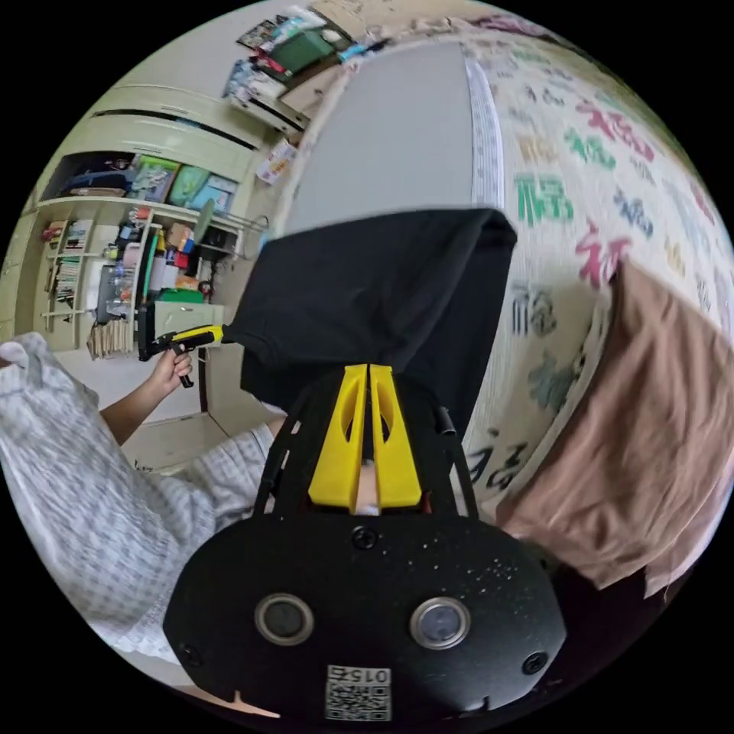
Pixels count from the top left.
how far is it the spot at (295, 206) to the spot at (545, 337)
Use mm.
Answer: Estimated: 662 millimeters.
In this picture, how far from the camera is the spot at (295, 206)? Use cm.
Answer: About 47.6 centimeters.
